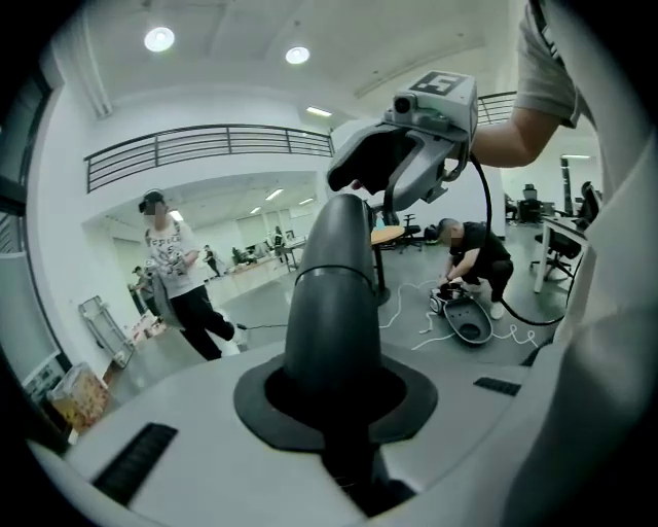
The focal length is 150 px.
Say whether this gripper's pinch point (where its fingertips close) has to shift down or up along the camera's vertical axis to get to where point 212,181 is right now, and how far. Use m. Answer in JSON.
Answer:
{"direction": "up", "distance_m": 1.667}

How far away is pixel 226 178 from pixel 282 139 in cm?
188.1

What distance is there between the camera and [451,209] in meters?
2.832

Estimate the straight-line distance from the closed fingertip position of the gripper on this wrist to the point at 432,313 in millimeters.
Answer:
1593

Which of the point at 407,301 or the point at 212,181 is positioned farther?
the point at 212,181

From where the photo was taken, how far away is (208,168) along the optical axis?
7.676 feet

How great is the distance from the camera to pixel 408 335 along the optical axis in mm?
1141

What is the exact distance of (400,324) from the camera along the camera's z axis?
50.56 inches

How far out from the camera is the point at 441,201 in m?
2.918

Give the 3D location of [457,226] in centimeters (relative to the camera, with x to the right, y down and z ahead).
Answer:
(110.4, -28.2, 110.9)

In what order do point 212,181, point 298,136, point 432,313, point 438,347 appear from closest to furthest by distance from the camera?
point 438,347, point 432,313, point 212,181, point 298,136

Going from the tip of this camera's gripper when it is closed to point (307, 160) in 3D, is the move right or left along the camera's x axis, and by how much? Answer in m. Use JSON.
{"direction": "left", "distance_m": 0.603}

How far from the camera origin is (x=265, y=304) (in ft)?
7.854

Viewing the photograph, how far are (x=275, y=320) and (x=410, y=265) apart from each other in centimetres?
231.2

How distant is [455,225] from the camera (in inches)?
43.90

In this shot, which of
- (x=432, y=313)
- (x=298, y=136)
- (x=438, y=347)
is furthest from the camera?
(x=298, y=136)

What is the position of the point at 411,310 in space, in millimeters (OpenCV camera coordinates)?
(830, 514, 1420)

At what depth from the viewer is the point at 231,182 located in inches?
119.09

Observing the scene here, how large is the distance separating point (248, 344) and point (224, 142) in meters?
3.914

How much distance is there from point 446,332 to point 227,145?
4.705m

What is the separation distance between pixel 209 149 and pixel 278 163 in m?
1.592

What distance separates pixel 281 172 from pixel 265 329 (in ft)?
11.404

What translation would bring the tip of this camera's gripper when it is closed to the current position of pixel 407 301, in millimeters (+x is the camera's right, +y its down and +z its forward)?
(859, 409, 1478)

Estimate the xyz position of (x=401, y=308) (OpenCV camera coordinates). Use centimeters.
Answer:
(75.4, 51.2, 150.2)

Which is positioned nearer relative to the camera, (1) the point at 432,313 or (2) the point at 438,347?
(2) the point at 438,347

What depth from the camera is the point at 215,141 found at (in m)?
2.362
